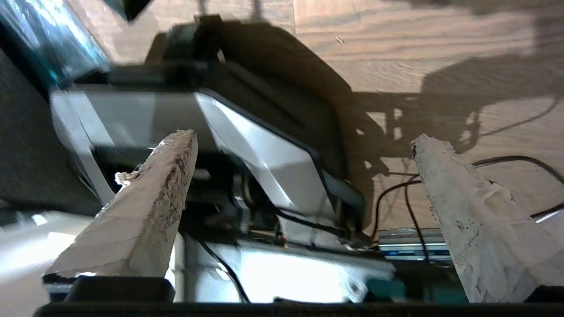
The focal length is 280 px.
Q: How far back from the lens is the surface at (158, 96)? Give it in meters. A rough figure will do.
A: Close to 0.35 meters.
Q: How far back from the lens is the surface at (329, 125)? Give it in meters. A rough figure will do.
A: Close to 0.51 meters.
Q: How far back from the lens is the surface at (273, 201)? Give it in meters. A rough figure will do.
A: Close to 0.45 meters.
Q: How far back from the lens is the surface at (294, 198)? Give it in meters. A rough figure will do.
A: Close to 0.44 meters.
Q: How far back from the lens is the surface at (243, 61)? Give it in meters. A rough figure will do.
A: Close to 0.57 meters.
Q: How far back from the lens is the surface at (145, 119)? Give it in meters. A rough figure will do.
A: Close to 0.38 meters.
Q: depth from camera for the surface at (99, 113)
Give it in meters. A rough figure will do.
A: 0.39 meters, roughly.
